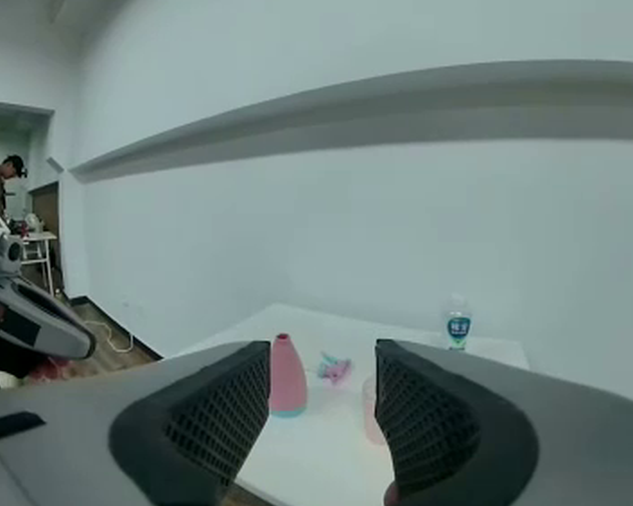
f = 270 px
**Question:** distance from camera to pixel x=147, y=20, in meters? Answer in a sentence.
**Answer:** Pixel x=147, y=20 is at a depth of 1.170 m.

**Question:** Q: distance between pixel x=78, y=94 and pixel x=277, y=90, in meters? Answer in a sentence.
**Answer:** The Euclidean distance from pixel x=78, y=94 to pixel x=277, y=90 measures 2.797 m.

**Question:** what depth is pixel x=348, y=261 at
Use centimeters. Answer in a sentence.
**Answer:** From where the picture was taken, pixel x=348, y=261 is about 91.3 cm away.

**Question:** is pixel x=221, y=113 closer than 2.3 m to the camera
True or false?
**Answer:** true

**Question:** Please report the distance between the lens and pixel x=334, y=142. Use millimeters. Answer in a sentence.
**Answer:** Seen from the camera, pixel x=334, y=142 lies at a depth of 873 mm.

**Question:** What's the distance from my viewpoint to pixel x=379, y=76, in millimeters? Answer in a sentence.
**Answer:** Pixel x=379, y=76 appears at a camera distance of 613 mm.

